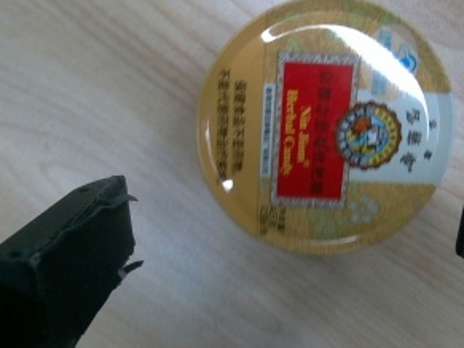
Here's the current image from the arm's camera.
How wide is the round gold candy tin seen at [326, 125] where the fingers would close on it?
6.7 cm.

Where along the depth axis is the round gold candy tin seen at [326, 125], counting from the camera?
9.1 cm.

